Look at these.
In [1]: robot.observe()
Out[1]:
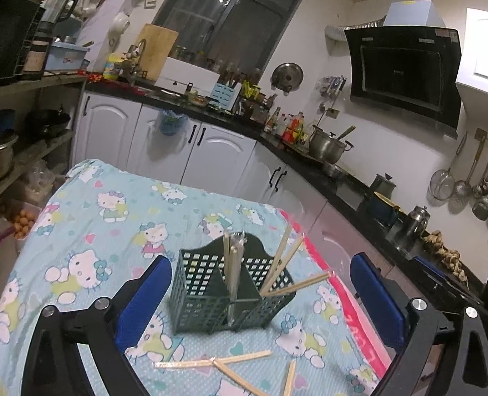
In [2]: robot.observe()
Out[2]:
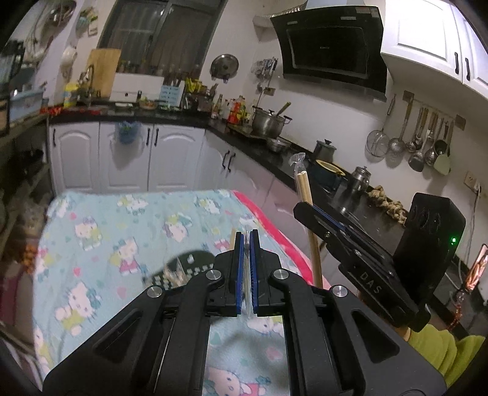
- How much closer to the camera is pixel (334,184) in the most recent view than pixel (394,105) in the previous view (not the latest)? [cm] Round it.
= 29
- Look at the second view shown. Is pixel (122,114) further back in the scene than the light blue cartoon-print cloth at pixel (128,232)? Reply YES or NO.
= YES
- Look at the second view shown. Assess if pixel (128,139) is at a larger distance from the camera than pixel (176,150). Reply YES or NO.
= NO
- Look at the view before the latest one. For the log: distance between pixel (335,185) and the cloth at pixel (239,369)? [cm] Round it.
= 85
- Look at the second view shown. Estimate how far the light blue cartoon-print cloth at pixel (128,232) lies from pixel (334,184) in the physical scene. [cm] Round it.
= 79
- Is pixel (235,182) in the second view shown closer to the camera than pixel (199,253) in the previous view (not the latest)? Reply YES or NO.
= NO
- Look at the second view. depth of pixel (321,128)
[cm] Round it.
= 120
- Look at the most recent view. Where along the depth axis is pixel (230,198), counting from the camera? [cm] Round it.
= 79
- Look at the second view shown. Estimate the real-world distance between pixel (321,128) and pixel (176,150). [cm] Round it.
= 108
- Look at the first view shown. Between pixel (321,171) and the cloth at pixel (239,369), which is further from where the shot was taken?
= pixel (321,171)
